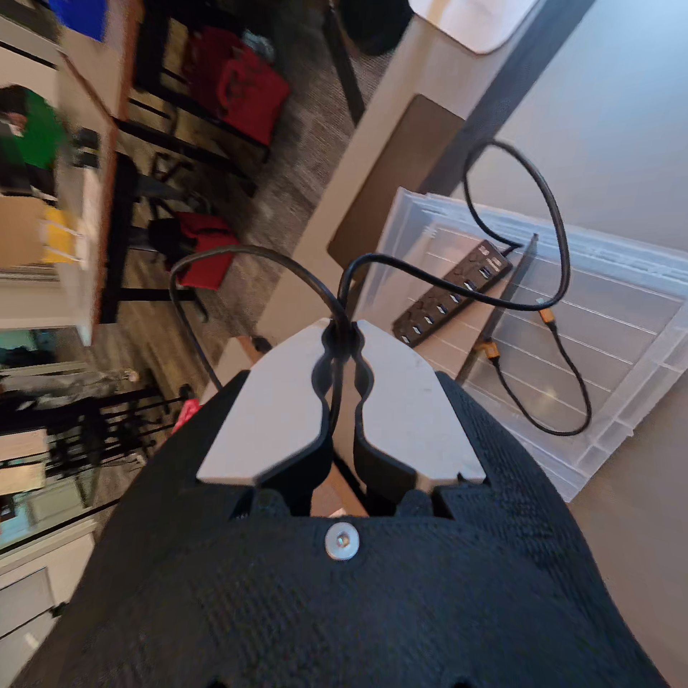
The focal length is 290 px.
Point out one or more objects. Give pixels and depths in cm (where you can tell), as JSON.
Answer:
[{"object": "black divider", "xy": [507, 290], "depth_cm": 33.0}, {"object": "clear plastic bin", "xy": [632, 257]}, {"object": "black cable", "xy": [372, 256]}, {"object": "black USB hub", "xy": [452, 298]}]

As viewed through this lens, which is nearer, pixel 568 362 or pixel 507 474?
pixel 507 474

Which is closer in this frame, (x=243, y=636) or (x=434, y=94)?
(x=243, y=636)

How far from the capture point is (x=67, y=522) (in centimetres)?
318.9

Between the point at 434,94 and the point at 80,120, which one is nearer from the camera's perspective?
the point at 434,94

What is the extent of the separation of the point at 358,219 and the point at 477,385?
0.315 metres

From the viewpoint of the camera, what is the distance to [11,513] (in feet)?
8.076

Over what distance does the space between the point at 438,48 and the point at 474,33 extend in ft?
0.152

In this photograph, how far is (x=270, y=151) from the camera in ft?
5.221

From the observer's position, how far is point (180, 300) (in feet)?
7.403

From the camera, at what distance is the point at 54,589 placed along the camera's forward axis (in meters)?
4.692

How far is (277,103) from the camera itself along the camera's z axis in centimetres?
144.2

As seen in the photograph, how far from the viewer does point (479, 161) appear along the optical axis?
1.179 ft

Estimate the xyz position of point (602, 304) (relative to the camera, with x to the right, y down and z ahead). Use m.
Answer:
(0.274, -0.042, 0.306)

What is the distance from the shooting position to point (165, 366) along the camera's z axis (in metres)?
2.825

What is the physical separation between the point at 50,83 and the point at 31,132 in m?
0.565

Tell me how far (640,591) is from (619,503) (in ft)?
0.315

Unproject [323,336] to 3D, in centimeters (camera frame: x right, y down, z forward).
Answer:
(-0.8, -0.3, 11.3)
